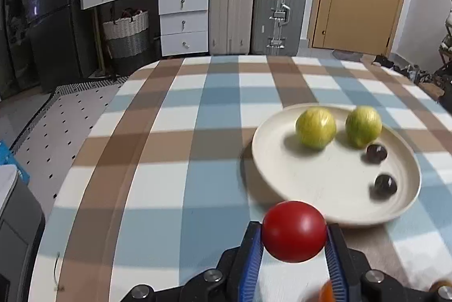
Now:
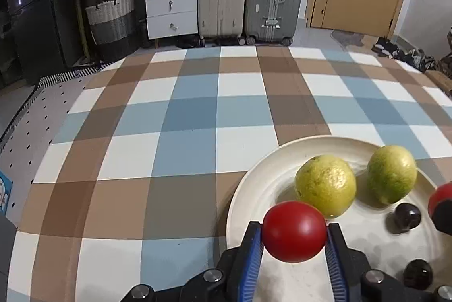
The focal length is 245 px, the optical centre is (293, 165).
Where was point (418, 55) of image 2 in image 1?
[413, 70]
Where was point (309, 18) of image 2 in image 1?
[311, 39]
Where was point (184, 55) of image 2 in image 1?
[209, 60]
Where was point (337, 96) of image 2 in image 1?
[328, 88]
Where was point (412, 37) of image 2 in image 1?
[408, 54]
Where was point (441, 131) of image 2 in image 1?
[413, 113]
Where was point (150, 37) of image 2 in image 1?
[163, 54]
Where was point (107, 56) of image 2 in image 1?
[122, 69]
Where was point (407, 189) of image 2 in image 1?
[374, 132]
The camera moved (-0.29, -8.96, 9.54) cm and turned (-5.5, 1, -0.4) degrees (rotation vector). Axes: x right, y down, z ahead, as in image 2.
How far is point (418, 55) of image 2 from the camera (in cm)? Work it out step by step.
Same point in image 1: (413, 70)
Lens distortion: too large to triangulate
Depth ≈ 159.7 cm
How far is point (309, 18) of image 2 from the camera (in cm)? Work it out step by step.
Same point in image 1: (311, 39)
Lens distortion: too large to triangulate
Depth ≈ 189.0 cm
